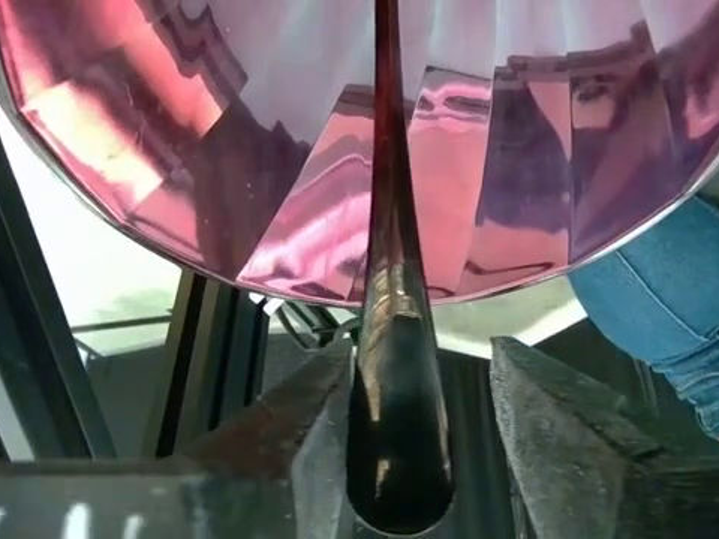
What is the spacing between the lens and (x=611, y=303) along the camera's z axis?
63.8 cm

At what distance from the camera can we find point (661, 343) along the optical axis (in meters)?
0.623

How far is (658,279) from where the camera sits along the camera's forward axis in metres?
0.576

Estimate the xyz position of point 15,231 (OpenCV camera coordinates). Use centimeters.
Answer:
(-7.9, -0.9, 11.4)

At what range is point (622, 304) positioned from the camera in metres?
0.626

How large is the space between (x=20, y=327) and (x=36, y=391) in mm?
15

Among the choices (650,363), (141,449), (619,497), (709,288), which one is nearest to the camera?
(619,497)

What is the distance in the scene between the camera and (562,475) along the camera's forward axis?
0.234 feet

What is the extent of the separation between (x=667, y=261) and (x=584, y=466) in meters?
0.608

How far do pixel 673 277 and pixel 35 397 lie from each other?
647 mm

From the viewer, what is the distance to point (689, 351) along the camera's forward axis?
0.604 m

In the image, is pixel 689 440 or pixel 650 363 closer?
pixel 689 440

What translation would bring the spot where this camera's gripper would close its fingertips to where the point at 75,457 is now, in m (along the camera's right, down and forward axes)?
(-0.085, 0.026, 0.013)

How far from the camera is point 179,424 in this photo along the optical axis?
0.586 feet

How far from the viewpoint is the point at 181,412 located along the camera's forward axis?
0.181 meters

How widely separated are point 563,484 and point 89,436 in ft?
0.375

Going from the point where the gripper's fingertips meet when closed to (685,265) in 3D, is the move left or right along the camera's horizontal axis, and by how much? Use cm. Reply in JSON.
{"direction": "right", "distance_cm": 37.9}

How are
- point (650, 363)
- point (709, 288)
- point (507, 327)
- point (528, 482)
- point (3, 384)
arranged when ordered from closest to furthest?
point (528, 482), point (3, 384), point (709, 288), point (650, 363), point (507, 327)

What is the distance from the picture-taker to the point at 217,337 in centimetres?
19.5

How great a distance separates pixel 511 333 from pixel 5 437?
1.792m

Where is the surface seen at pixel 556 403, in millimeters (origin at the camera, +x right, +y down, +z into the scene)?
(30, 20, 72)

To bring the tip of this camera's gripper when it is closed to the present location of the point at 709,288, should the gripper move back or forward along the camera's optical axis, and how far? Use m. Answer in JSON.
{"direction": "forward", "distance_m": 0.459}

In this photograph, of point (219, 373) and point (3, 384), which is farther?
point (219, 373)

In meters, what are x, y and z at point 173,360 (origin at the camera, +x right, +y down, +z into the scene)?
(-0.073, 0.036, 0.192)

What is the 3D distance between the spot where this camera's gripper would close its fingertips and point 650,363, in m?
0.683

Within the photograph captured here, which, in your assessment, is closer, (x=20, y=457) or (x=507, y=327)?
(x=20, y=457)

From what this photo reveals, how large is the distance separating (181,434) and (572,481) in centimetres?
14.6
